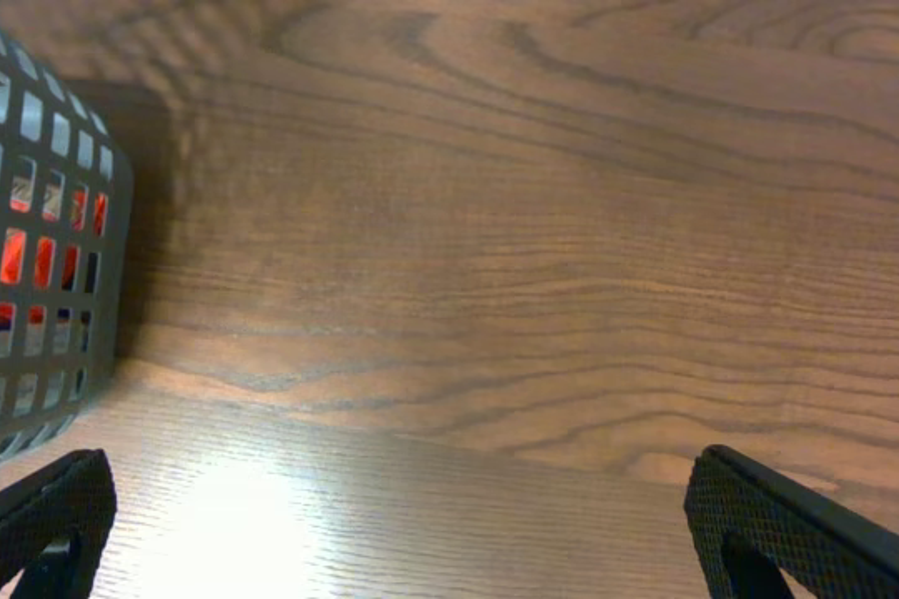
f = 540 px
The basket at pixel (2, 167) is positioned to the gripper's left.
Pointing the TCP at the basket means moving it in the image up.
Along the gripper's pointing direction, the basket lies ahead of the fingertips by 17 cm.
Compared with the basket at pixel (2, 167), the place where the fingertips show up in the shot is lower.
